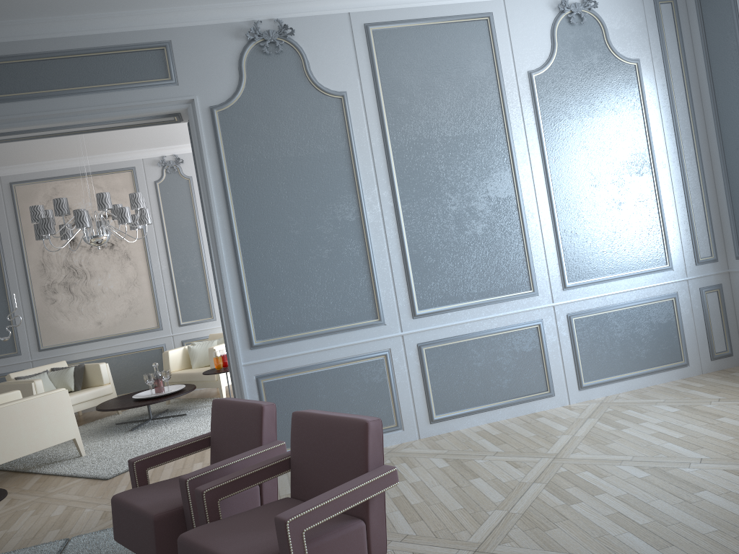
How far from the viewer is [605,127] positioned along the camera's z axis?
4.25m

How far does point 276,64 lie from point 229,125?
47 centimetres

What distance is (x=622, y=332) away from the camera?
425 centimetres

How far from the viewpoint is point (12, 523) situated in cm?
364

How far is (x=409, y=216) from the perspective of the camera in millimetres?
3971

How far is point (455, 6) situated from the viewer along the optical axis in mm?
4059

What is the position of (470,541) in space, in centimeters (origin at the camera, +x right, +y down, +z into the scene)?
(40, 108, 250)

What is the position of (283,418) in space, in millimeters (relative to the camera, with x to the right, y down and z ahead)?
(-511, 902, 3789)

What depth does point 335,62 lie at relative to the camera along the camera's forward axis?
390 cm

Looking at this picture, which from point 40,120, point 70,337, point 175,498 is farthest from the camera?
point 70,337

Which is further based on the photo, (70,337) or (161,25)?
(70,337)

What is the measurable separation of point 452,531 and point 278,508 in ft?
2.59

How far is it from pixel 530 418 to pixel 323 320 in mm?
1433

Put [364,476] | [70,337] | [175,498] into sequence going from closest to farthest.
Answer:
1. [364,476]
2. [175,498]
3. [70,337]

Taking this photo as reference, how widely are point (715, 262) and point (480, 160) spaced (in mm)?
1829

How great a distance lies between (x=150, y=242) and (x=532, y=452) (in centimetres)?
516

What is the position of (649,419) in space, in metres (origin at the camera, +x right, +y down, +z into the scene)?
(1.58, 0.87, 3.61)

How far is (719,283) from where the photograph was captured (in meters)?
4.41

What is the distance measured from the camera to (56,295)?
6.93 m

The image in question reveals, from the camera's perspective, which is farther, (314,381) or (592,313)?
(592,313)

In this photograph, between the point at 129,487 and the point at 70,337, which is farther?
the point at 70,337

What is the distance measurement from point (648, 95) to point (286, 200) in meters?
2.55

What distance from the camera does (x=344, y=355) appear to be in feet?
12.7
